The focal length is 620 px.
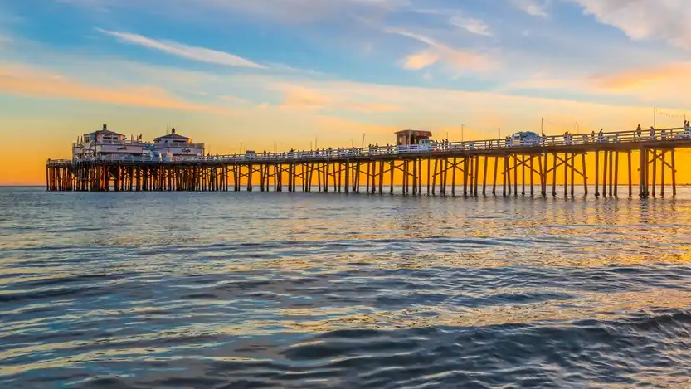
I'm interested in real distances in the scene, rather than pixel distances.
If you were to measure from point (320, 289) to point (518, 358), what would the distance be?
595 cm

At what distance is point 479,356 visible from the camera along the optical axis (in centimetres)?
741

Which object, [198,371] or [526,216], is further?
[526,216]

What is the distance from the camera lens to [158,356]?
27.2 ft

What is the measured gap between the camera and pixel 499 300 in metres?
10.5

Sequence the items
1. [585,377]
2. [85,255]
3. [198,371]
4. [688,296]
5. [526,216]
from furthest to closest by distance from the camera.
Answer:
[526,216] > [85,255] > [688,296] > [198,371] > [585,377]

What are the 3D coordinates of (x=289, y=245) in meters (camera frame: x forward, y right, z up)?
(21.49, -1.51, -1.63)

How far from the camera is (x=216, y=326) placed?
9748 millimetres

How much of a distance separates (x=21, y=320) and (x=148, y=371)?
4.30m

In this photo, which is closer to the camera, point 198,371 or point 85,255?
point 198,371

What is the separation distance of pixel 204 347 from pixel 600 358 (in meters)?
4.86

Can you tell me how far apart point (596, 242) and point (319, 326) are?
43.0 feet

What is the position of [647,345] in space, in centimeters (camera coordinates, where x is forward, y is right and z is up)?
(727, 376, -192)

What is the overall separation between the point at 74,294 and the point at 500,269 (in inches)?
330

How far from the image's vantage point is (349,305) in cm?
1085

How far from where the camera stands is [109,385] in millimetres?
7339

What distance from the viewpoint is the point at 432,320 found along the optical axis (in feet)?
30.6

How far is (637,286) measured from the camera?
35.9ft

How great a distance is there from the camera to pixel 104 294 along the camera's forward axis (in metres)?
13.1

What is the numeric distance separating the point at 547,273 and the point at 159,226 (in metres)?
24.3

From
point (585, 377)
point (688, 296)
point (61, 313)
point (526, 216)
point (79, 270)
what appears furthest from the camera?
point (526, 216)

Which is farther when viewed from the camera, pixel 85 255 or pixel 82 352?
pixel 85 255

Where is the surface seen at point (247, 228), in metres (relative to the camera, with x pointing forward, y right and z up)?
(30.73, -4.03, -1.48)
